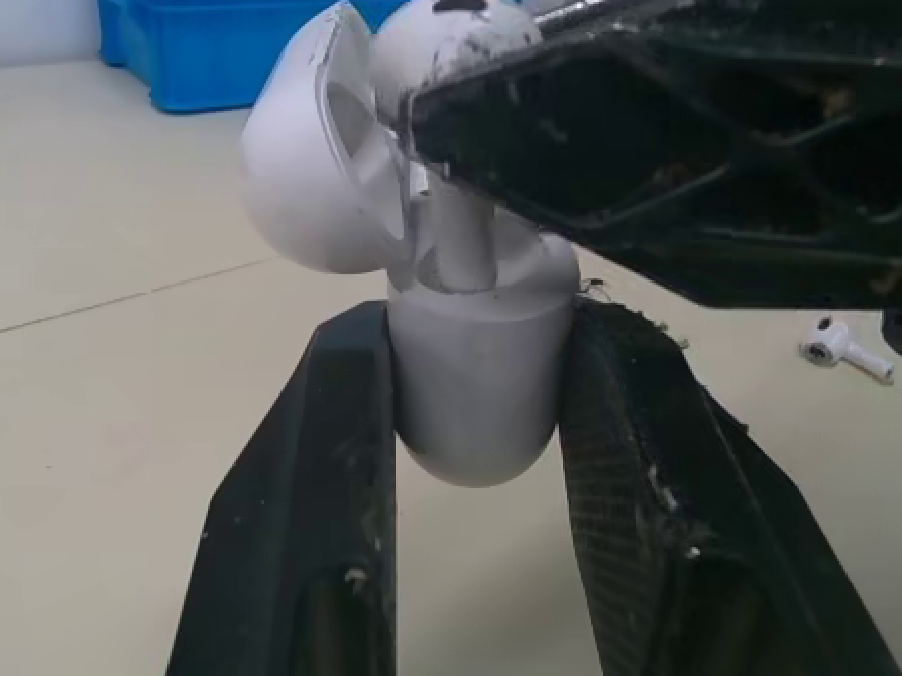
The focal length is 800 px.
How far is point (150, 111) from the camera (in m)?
0.51
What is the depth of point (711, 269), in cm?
6.7
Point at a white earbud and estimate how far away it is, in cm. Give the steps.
Pixel: (828, 346)
Edge pixels: (810, 336), (893, 364)
Apparent size = √((893 - 810)² + (364 - 336)²) = 88 px
Physical size ≈ 2.8 cm
Distance = focal length · physical size / apparent size = 800 · 2.8 / 88 = 25.5 cm
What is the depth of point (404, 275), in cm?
7.8
